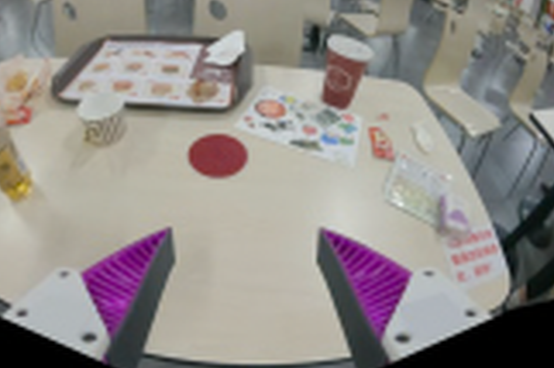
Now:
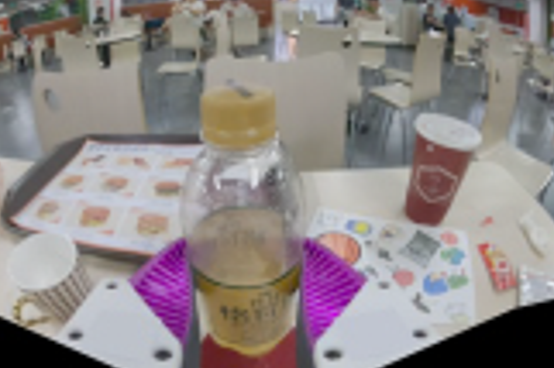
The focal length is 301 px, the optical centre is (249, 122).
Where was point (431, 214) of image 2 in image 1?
[338, 100]
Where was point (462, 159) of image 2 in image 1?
[357, 67]
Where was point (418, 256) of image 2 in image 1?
[322, 121]
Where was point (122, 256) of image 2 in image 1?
[144, 106]
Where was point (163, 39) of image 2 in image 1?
out of view
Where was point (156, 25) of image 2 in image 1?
out of view
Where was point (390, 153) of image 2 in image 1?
hidden
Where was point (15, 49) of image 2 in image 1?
out of view
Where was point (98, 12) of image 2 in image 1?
out of view
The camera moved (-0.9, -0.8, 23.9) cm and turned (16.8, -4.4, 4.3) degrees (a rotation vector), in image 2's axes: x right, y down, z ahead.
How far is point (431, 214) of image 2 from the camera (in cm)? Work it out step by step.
In image 1: (338, 100)
Lens distortion: too large to triangulate
Estimated depth ≈ 30.9 cm
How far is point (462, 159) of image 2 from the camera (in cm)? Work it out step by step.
In image 1: (357, 67)
Lens distortion: too large to triangulate
Estimated depth ≈ 26.6 cm
